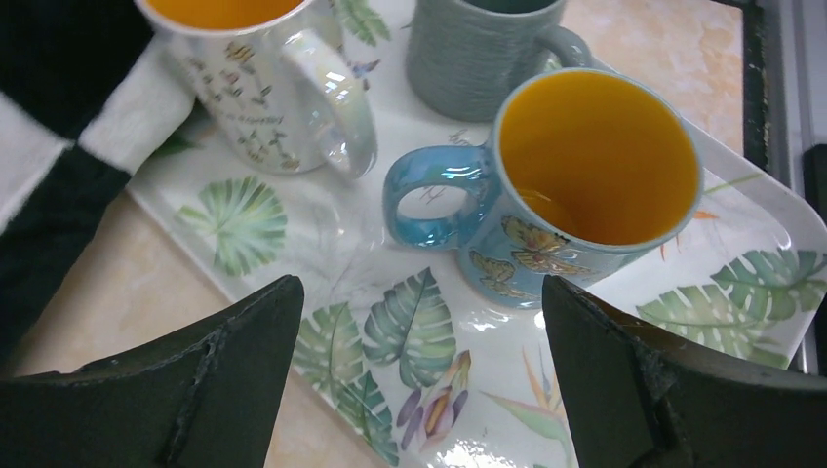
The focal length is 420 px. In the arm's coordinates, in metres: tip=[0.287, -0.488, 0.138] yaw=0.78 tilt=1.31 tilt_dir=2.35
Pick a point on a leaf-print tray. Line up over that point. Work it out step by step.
Leaf-print tray: pixel (426, 363)
Going straight down, the gripper lands at: (416, 346)
Gap right in the picture ≈ 0.006 m
Gap up in the picture ≈ -0.009 m
Picture right, in the arm's axes = (cos(yaw), sin(yaw)) = (cos(0.78), sin(0.78)) = (0.711, 0.703)
Picture up, in the arm's axes = (-sin(yaw), cos(yaw)) = (-0.703, 0.711)
Move = gap right × picture right + gap up × picture up = 0.006 × (0.711, 0.703) + (-0.009) × (-0.703, 0.711) = (0.011, -0.002) m
New position = tip + move = (0.287, -0.488) + (0.011, -0.002) = (0.298, -0.490) m
Distance to move = √(0.011² + (-0.002)²) = 0.011 m
Already lined up (within 0.02 m)? 0.011 < 0.02, so yes
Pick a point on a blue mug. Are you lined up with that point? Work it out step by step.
Blue mug: pixel (581, 179)
Going straight down, the gripper lands at: (416, 346)
Gap right in the picture ≈ 0.092 m
Gap up in the picture ≈ 0.085 m
Picture right, in the arm's axes = (cos(yaw), sin(yaw)) = (cos(0.78), sin(0.78)) = (0.711, 0.703)
Picture up, in the arm's axes = (-sin(yaw), cos(yaw)) = (-0.703, 0.711)
Move = gap right × picture right + gap up × picture up = 0.092 × (0.711, 0.703) + 0.085 × (-0.703, 0.711) = (0.006, 0.125) m
New position = tip + move = (0.287, -0.488) + (0.006, 0.125) = (0.293, -0.363) m
Distance to move = √(0.006² + 0.125²) = 0.125 m
Lined up (within 0.02 m)? 0.125 ≥ 0.02, so no
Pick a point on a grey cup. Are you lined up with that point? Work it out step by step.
Grey cup: pixel (484, 41)
Going straight down, the gripper lands at: (416, 346)
Gap right in the picture ≈ 0.037 m
Gap up in the picture ≈ 0.161 m
Picture right, in the arm's axes = (cos(yaw), sin(yaw)) = (cos(0.78), sin(0.78)) = (0.711, 0.703)
Picture up, in the arm's axes = (-sin(yaw), cos(yaw)) = (-0.703, 0.711)
Move = gap right × picture right + gap up × picture up = 0.037 × (0.711, 0.703) + 0.161 × (-0.703, 0.711) = (-0.087, 0.140) m
New position = tip + move = (0.287, -0.488) + (-0.087, 0.140) = (0.200, -0.348) m
Distance to move = √((-0.087)² + 0.140²) = 0.165 m
Lined up (within 0.02 m)? 0.165 ≥ 0.02, so no
